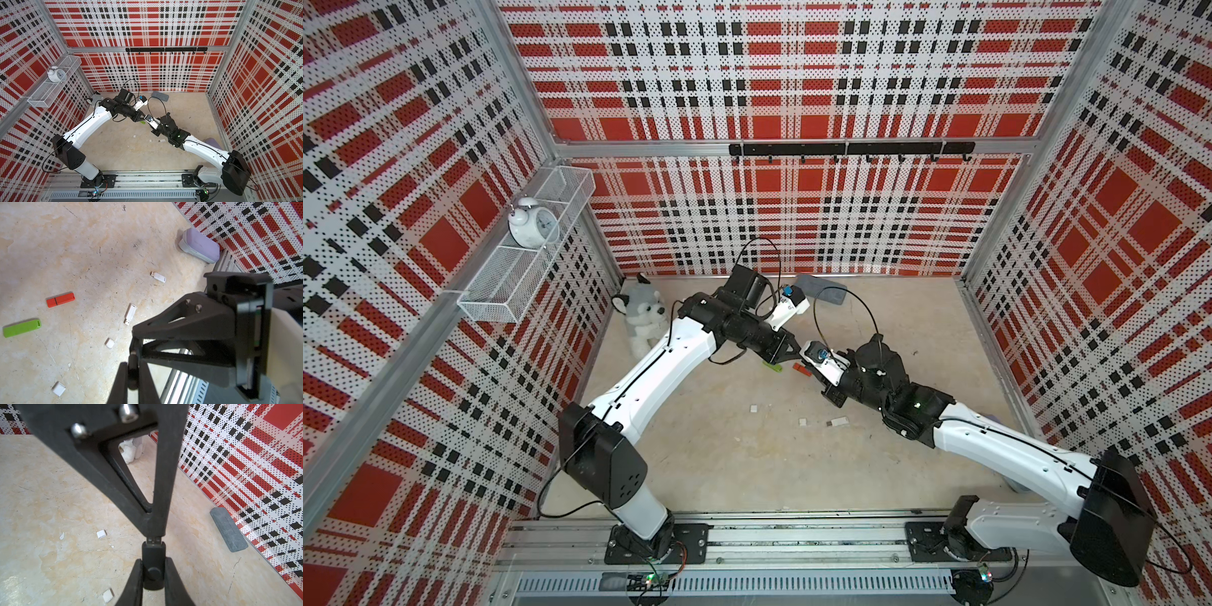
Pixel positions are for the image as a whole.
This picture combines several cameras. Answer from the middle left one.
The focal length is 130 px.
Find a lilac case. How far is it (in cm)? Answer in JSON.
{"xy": [199, 244], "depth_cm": 46.6}
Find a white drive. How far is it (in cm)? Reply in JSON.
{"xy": [158, 277], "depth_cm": 41.2}
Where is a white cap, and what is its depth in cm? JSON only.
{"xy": [109, 342], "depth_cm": 32.0}
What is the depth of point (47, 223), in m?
0.32
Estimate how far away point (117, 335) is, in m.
0.34
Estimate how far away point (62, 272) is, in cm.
31.1
